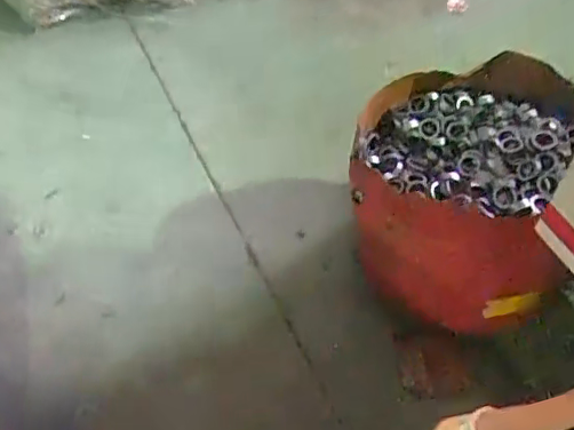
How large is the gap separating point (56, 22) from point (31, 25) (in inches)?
4.00

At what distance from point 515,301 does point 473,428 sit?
31.76 inches

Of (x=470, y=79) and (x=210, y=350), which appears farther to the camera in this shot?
(x=210, y=350)

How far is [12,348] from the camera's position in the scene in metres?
1.572

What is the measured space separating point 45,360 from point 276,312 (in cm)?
64.2

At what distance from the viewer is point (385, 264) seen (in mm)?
1555

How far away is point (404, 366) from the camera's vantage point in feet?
5.403

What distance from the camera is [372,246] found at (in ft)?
5.090

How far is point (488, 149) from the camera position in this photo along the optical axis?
142.5 cm

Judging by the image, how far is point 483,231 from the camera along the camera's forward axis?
4.699 ft

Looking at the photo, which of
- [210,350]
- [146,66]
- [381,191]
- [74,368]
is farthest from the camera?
[146,66]

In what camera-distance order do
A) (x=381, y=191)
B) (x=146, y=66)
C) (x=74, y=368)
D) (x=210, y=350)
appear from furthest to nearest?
(x=146, y=66)
(x=210, y=350)
(x=74, y=368)
(x=381, y=191)

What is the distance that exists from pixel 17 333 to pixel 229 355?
0.572 meters

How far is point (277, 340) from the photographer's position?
1893 millimetres

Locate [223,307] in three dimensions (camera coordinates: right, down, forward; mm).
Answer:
(-180, 261, 1812)

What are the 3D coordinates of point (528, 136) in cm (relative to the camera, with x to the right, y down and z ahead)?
(52.3, -16.9, 138.2)

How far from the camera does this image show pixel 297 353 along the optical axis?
1.909 metres

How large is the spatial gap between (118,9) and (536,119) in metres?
1.515

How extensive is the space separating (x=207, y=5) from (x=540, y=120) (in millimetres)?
1199

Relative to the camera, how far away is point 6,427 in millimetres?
1567

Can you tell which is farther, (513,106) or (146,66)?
(146,66)

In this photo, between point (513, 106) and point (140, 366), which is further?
point (140, 366)

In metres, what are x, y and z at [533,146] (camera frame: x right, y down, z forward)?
(0.530, -0.146, 1.374)
